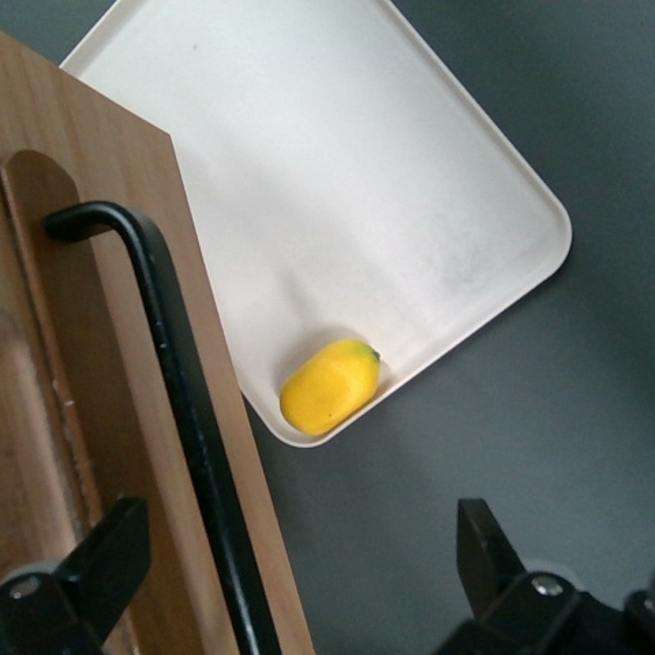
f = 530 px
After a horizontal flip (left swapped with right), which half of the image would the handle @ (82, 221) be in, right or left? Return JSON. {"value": "right"}
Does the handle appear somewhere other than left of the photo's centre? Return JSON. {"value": "no"}
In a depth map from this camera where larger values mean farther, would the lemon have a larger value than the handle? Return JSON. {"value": "yes"}
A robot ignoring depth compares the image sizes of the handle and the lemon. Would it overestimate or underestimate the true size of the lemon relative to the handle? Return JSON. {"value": "underestimate"}
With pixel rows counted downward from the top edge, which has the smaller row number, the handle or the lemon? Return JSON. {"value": "the handle"}
